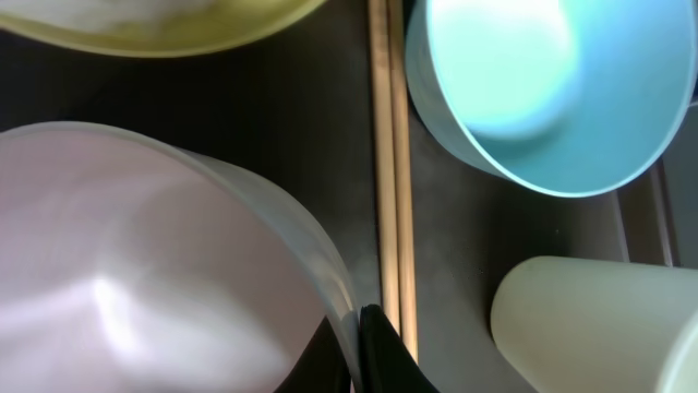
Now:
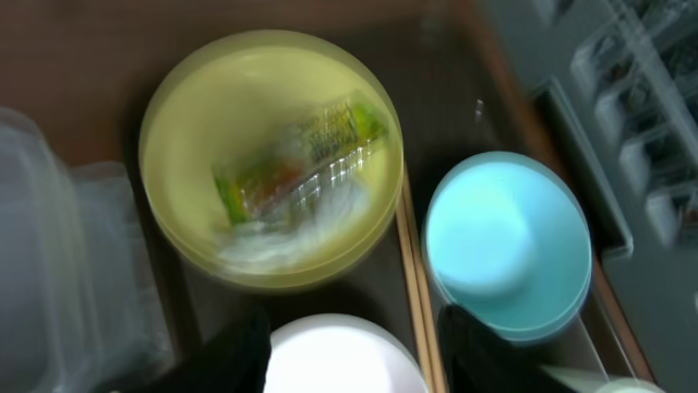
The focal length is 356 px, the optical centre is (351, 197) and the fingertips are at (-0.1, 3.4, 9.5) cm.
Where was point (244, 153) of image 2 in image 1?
out of view
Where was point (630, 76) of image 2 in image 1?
out of view
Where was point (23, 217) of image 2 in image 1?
out of view
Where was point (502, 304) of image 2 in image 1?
[521, 152]
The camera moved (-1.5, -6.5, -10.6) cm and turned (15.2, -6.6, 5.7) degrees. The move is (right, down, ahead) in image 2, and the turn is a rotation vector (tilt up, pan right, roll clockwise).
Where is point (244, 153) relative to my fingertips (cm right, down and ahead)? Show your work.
In image 1: out of view, so can't triangulate
Depth ≈ 26.2 cm
Right of the camera = (x − centre x) × depth / focal length = (244 − 351) × 26.2 / 356 = -7.9 cm
Down from the camera = (y − centre y) × depth / focal length = (153 − 197) × 26.2 / 356 = -3.2 cm
Offset = (right, down, depth) − fingertips = (-7.9, -3.2, 26.2) − (-0.1, 3.4, 9.5) = (-7.8, -6.6, 16.7) cm
Between the fingers? no
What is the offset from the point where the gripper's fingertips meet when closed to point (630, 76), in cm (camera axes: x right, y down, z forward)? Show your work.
In image 1: out of view, so can't triangulate
Depth ≈ 23.8 cm
Right of the camera ≈ 18.9 cm
Down from the camera ≈ -8.2 cm
Offset = (right, down, depth) − fingertips = (18.9, -8.2, 23.8) − (-0.1, 3.4, 9.5) = (19.0, -11.6, 14.3) cm
Between the fingers? no
